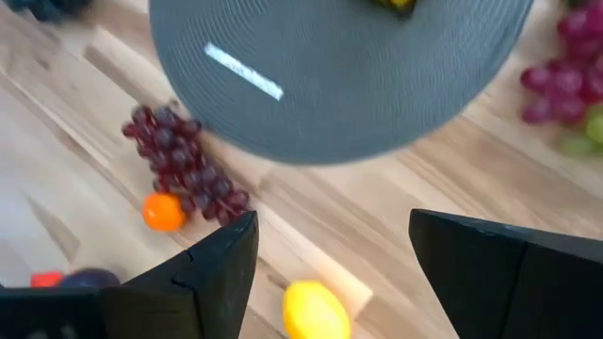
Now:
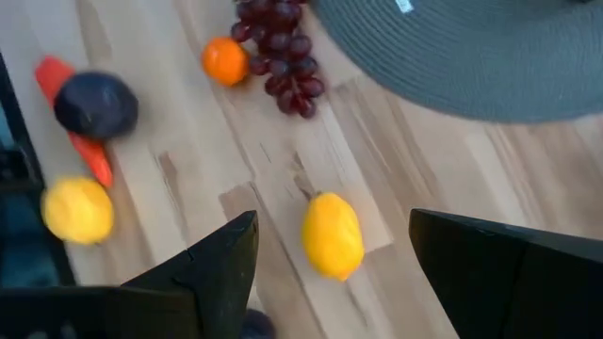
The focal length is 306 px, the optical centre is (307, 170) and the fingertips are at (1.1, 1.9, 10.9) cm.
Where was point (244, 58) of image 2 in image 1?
[176, 203]
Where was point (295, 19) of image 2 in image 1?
[196, 155]
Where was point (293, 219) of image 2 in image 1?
[276, 310]
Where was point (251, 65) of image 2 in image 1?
[183, 207]
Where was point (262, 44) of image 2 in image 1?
[182, 187]
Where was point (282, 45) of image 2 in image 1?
[195, 182]
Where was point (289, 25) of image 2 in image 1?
[193, 164]
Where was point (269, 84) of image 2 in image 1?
[205, 212]
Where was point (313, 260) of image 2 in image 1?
out of view
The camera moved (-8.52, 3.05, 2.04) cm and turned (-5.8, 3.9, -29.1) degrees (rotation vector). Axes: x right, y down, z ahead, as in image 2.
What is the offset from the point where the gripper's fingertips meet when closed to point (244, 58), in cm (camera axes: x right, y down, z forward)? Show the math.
Match in image 1: (176, 203)
Lens distortion: small
With the camera's turn undone = (176, 203) rotated by (5.8, -3.9, 29.1) degrees = (159, 98)
Parallax in x = 159 − 244 = -85 px
Pixels from centre = 159 − 307 = -148 px
Depth = (focal length × move right − pixels from centre × move ahead) / parallax = (306 × (-8.52) − (-148) × 2.04) / (-85) = (-2607.12 − (-301.92)) / (-85) = -2305.2 / (-85) = 27.1 cm
Right of the camera = (x − centre x) × depth / focal length = (244 − 307) × 27.1 / 306 = -5.6 cm
Down from the camera = (y − centre y) × depth / focal length = (58 − 170) × 27.1 / 306 = -9.9 cm
From the fingertips = (right, down, depth) − fingertips = (-5.6, -9.9, 27.1) − (1.1, 1.9, 10.9) = (-6.7, -11.8, 16.2) cm
Between the fingers? no
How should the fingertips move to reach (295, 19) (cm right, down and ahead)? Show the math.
Match in image 1: (196, 155)
Lens distortion: small
With the camera's turn undone = (196, 155) rotated by (5.8, -3.9, 29.1) degrees = (201, 64)
Parallax in x = 201 − 295 = -94 px
Pixels from centre = 201 − 307 = -106 px
Depth = (focal length × move right − pixels from centre × move ahead) / parallax = (306 × (-8.52) − (-106) × 2.04) / (-94) = (-2607.12 − (-216.24)) / (-94) = -2390.88 / (-94) = 25.4 cm
Right of the camera = (x − centre x) × depth / focal length = (295 − 307) × 25.4 / 306 = -1.0 cm
Down from the camera = (y − centre y) × depth / focal length = (19 − 170) × 25.4 / 306 = -12.5 cm
From the fingertips = (right, down, depth) − fingertips = (-1.0, -12.5, 25.4) − (1.1, 1.9, 10.9) = (-2.1, -14.4, 14.5) cm
Between the fingers? no
